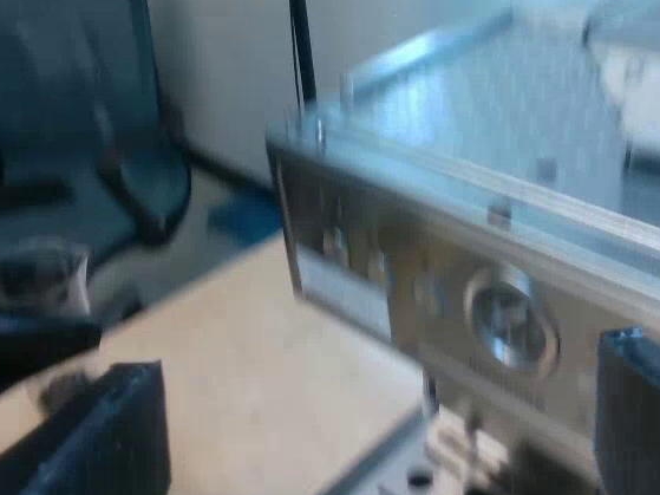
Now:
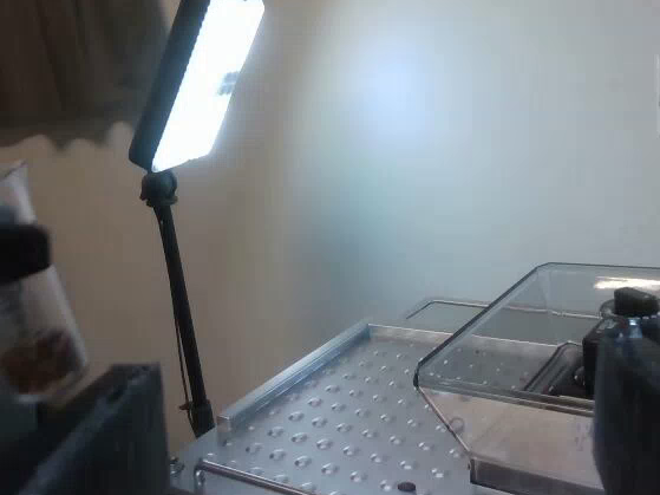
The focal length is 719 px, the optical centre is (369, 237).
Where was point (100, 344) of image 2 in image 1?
[222, 40]
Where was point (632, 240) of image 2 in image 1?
out of view
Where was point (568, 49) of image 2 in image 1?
out of view
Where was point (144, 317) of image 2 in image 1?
[263, 14]
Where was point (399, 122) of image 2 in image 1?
out of view
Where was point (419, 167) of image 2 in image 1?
out of view
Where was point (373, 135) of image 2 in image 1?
out of view
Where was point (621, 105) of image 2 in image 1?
out of view
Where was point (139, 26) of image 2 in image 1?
out of view
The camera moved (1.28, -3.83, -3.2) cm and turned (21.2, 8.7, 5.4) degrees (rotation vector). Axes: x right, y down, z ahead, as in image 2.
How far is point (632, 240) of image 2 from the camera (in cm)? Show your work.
Same point in image 1: out of view, so can't triangulate
Depth by eye ≈ 112.9 cm
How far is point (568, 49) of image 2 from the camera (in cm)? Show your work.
Same point in image 1: out of view, so can't triangulate
Depth by eye ≈ 110.4 cm
